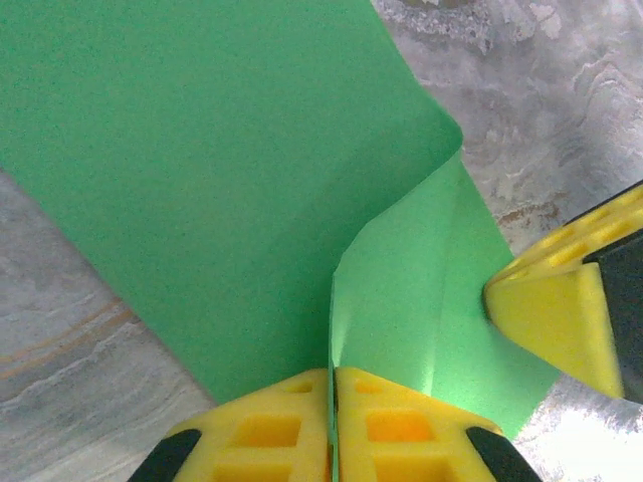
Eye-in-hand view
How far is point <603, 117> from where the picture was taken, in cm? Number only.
15.8
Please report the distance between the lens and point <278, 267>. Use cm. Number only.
9.8
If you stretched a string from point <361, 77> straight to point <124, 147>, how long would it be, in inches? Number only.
2.5
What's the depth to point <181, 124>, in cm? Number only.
8.9
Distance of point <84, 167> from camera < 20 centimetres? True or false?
true
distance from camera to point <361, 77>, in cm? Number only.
11.0
